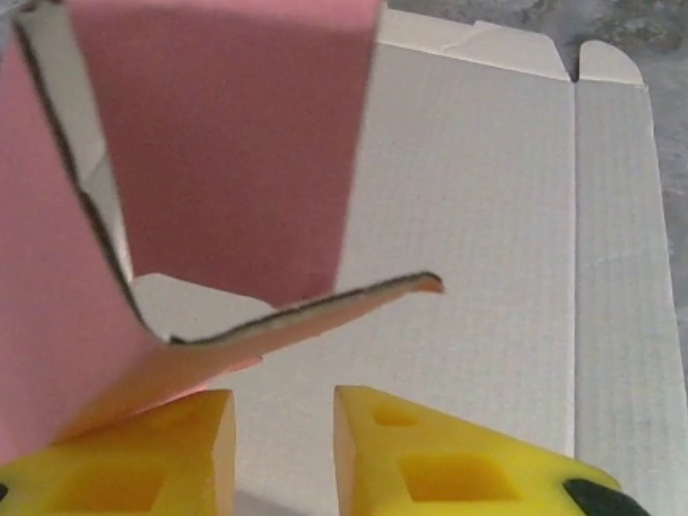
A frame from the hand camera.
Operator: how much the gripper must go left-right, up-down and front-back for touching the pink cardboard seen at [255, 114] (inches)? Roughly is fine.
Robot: Move 0 inches to the left, 2 inches up and 1 inch back.
